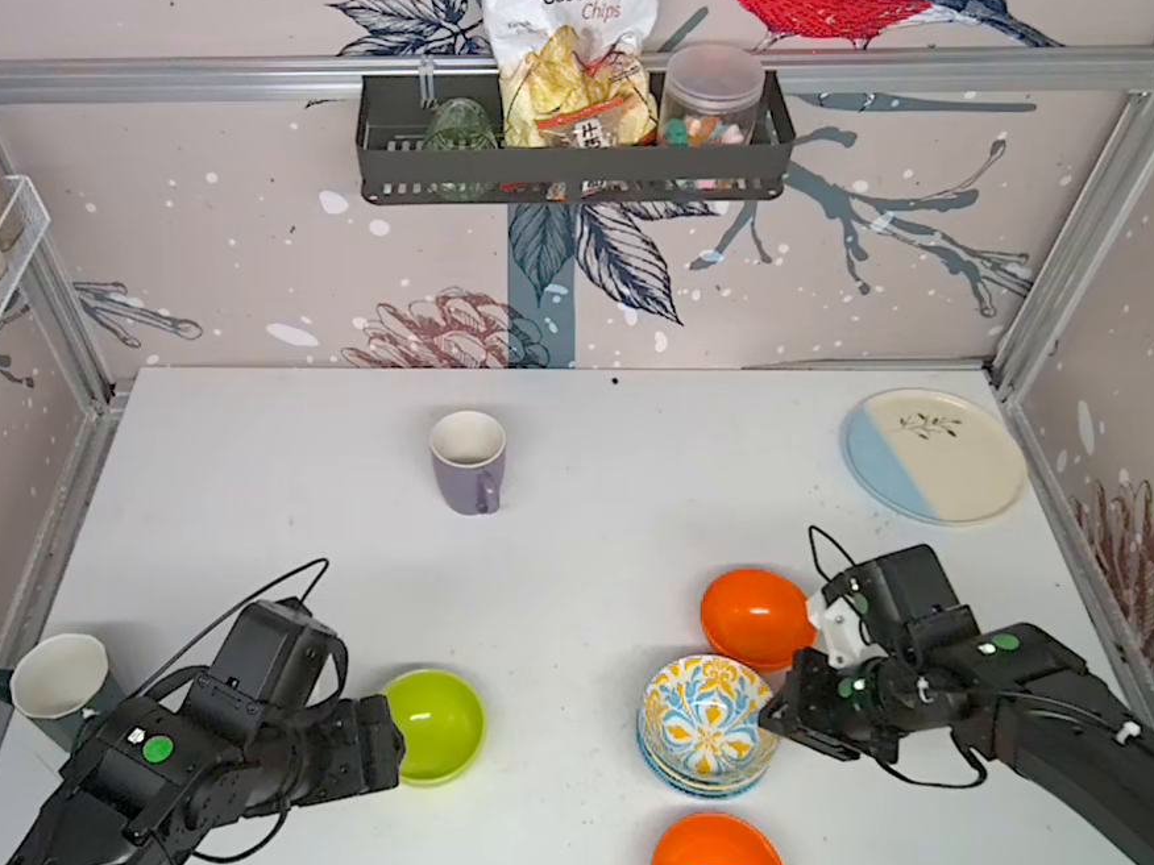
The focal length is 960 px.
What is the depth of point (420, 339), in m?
1.238
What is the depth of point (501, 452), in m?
1.028
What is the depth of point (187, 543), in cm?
107.6
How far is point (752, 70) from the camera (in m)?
0.847
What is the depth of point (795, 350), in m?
1.269
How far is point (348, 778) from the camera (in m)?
0.667
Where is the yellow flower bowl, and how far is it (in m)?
(701, 785), 0.817 m
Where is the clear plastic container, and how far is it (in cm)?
(713, 88), 83.0 cm
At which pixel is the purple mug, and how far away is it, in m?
(468, 461), 1.023 m
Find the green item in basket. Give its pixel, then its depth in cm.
(447, 132), 93.4 cm
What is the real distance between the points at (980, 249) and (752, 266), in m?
0.279
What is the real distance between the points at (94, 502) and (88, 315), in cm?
24.2
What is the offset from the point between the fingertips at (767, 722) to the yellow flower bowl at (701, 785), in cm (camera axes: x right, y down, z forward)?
-6.2, 4.8, -2.2
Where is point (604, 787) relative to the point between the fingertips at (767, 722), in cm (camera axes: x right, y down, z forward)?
-13.7, 7.7, 5.5
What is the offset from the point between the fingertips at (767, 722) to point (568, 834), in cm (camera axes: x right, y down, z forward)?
-17.2, 10.9, 2.9
